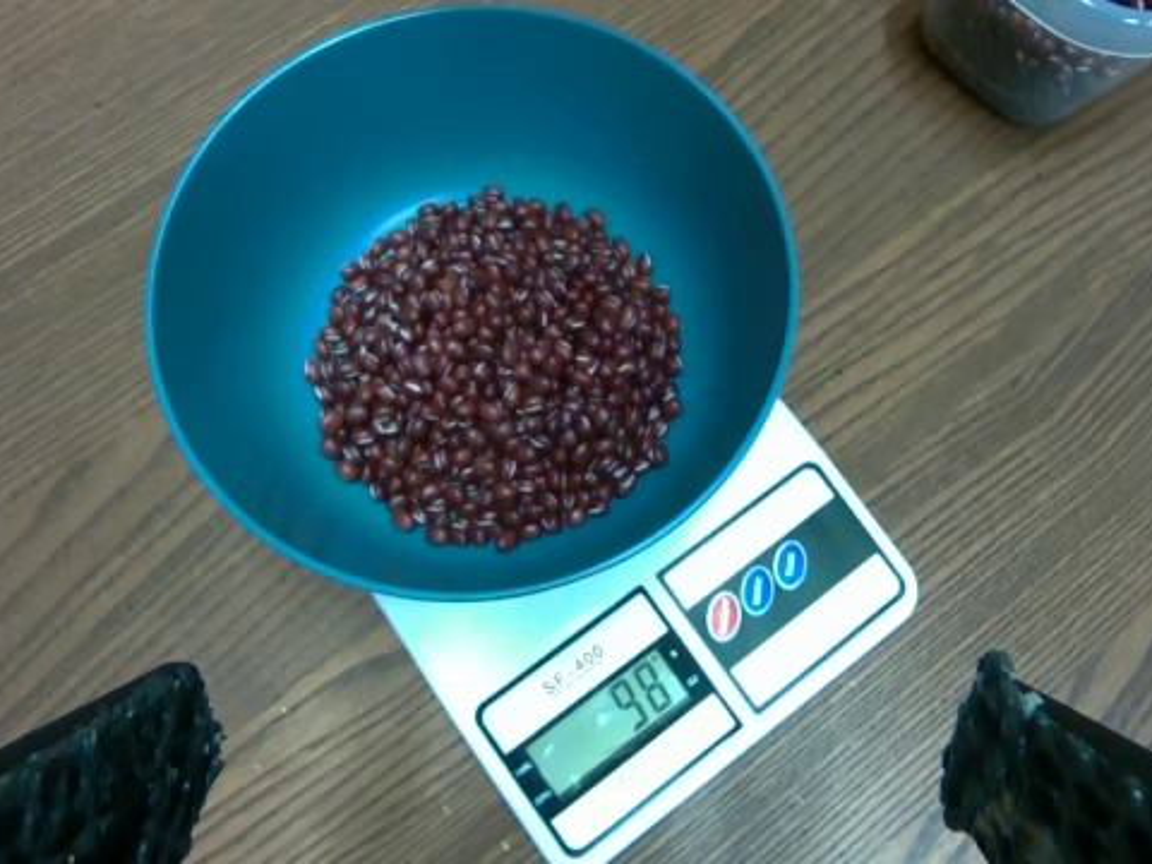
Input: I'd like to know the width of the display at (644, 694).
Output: 2.0 centimeters
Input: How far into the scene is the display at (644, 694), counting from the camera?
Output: 25.1 centimeters
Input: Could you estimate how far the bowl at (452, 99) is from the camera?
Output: 24.3 centimeters
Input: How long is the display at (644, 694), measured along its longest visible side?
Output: 5.1 centimeters
